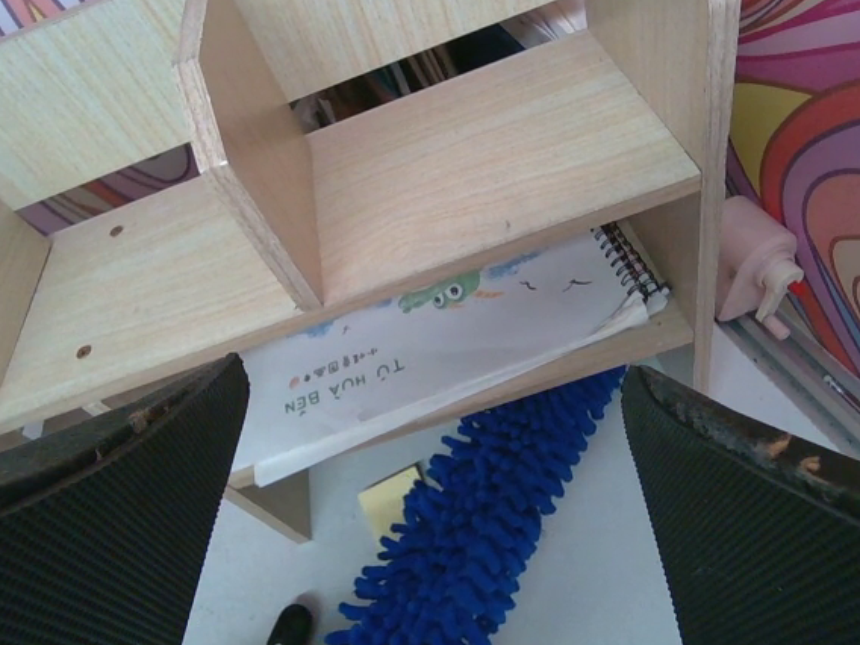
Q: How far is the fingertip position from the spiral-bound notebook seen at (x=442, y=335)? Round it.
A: 24cm
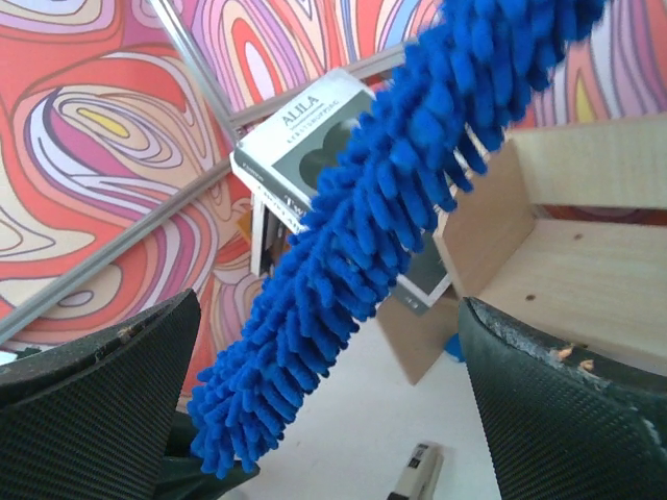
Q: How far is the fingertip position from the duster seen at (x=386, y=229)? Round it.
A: 5cm
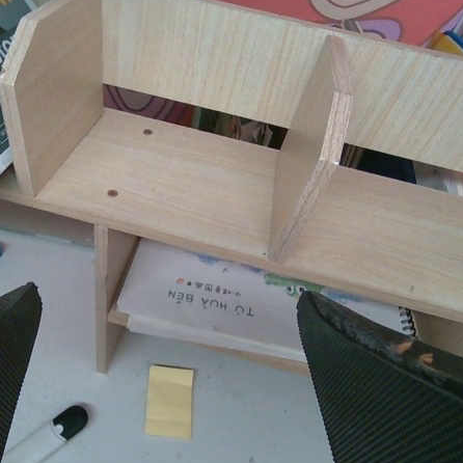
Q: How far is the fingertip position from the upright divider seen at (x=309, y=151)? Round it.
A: 16cm
